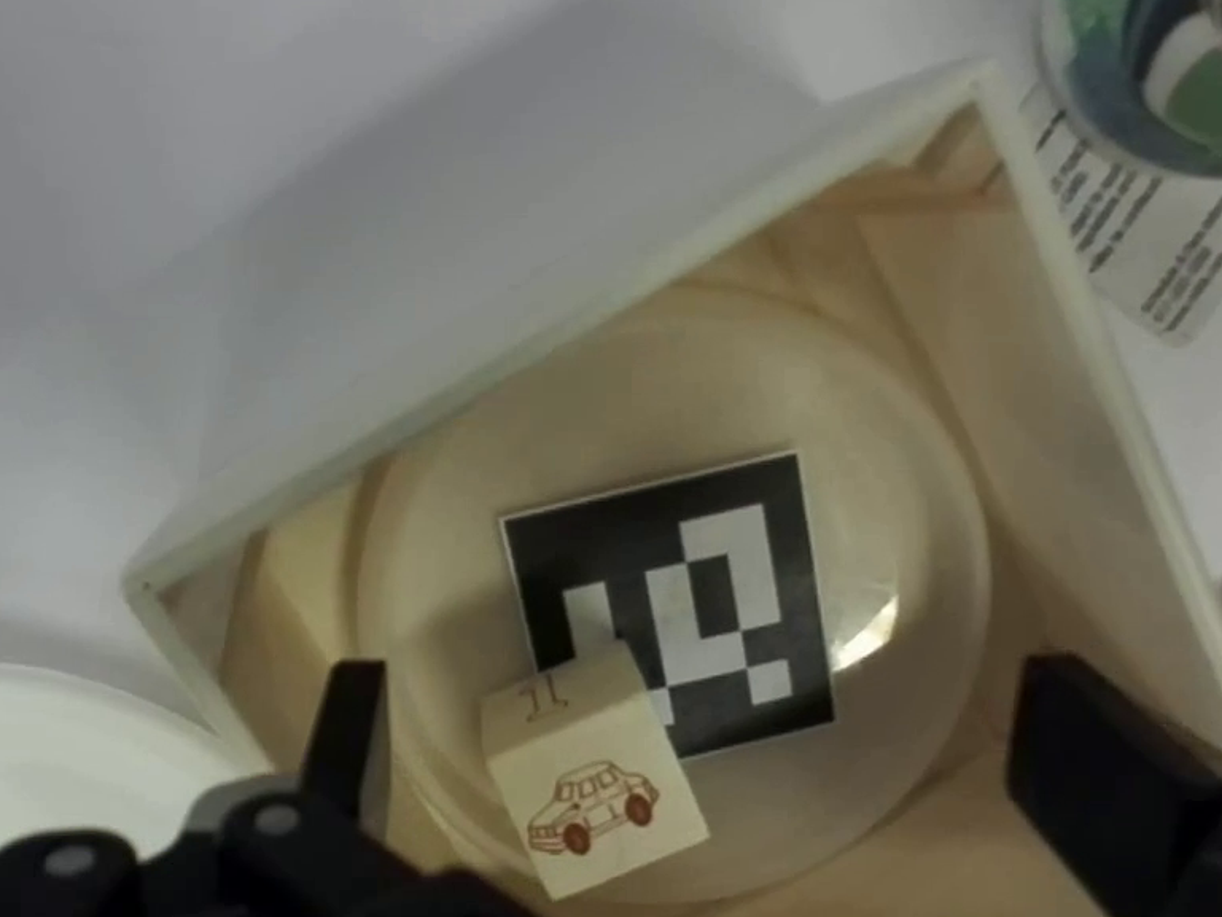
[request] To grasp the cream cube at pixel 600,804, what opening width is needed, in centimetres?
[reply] 3.1 centimetres
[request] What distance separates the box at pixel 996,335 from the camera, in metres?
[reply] 0.184 metres
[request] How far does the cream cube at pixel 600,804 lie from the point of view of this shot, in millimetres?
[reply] 203 millimetres
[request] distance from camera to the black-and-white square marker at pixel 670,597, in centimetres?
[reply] 21.0 centimetres
